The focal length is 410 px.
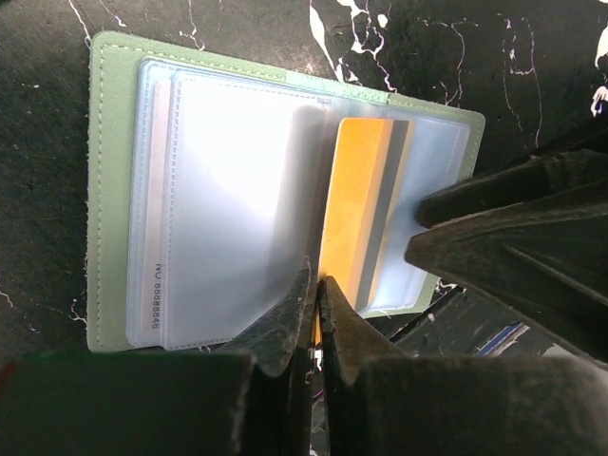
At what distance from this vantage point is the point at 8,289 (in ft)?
0.430

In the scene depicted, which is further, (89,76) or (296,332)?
(89,76)

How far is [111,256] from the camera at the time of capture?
14.0cm

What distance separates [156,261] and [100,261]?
0.018m

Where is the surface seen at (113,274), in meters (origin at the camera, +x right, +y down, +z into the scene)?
(-0.065, 0.016, 0.143)

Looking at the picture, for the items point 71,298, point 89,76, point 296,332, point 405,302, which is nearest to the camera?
point 296,332

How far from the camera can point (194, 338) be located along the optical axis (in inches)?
6.14

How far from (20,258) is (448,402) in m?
0.139

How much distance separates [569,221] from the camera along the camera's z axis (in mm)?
124

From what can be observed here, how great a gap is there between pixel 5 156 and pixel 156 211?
0.043m

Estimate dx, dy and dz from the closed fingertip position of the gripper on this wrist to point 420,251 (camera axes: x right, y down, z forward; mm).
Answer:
(39, -10, 5)

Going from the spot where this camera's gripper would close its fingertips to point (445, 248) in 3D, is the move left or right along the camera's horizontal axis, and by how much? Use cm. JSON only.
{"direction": "right", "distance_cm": 4.7}

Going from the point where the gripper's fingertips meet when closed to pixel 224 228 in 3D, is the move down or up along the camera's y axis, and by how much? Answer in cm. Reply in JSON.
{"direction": "up", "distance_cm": 1.9}

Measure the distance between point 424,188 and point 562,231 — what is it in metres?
0.066

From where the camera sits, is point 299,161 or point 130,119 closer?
point 130,119

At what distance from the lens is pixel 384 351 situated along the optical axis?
80mm

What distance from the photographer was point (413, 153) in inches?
6.79

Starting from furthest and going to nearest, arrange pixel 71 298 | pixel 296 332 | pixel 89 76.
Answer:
pixel 71 298 > pixel 89 76 > pixel 296 332

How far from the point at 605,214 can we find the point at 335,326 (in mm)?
85

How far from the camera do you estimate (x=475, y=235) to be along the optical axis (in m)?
0.140

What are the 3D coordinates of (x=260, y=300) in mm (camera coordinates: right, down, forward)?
(-17, 29, 162)

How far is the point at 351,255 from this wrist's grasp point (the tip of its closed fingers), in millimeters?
23

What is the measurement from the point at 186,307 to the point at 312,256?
0.051 m

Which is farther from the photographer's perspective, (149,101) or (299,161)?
(299,161)

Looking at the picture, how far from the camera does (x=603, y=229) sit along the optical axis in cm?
12.0

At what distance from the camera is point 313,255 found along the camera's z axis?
0.542 feet

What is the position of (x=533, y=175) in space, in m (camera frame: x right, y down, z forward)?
(0.087, -0.020, 0.152)
